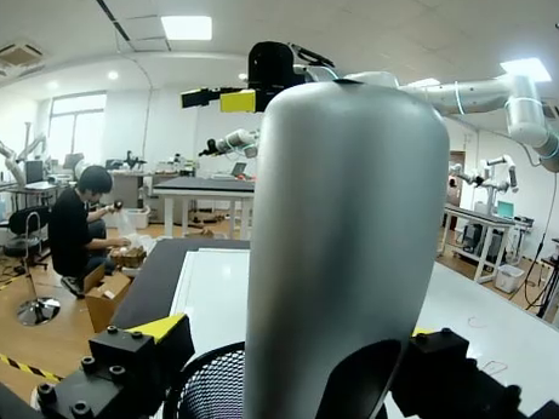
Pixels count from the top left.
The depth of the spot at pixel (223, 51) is 10.4 feet.
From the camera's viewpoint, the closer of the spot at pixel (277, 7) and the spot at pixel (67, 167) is the spot at pixel (277, 7).
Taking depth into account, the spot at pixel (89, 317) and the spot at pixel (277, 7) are 10.2 feet apart.
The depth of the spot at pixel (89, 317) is 3.9 feet.
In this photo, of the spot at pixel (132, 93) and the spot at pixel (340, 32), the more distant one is the spot at pixel (132, 93).
